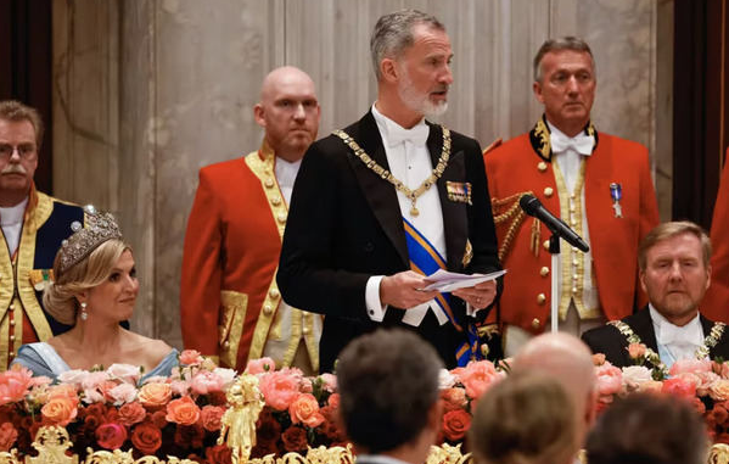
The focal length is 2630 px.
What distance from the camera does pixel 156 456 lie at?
20.1 ft

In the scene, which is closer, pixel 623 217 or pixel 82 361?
pixel 82 361

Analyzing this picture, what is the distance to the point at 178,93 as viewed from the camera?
10.6 m

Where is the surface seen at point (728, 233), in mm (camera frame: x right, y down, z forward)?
(1306, 4, 9422)

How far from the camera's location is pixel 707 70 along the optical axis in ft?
36.0

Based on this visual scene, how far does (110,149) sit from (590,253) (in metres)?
2.55

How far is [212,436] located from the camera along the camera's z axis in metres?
6.16

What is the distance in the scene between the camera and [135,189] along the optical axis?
10.8 metres

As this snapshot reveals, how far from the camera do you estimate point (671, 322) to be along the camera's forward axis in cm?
816

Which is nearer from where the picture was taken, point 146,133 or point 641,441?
point 641,441

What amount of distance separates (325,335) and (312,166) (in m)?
0.47

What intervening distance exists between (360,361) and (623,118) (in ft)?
22.6

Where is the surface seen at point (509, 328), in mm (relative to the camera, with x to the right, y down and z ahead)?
(526, 349, 9539)

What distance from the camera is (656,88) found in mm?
11196

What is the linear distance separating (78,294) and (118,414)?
5.59ft

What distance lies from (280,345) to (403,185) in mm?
2664

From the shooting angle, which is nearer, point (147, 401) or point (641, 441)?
point (641, 441)

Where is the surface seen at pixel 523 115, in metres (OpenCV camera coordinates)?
(0.65, -0.48, 10.68)

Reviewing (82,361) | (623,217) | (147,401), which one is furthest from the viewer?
(623,217)

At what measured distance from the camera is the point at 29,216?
9.19m

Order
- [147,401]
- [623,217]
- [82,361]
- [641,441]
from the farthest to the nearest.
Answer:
[623,217] → [82,361] → [147,401] → [641,441]

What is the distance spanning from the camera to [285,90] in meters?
9.91

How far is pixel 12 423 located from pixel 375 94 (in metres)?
4.60
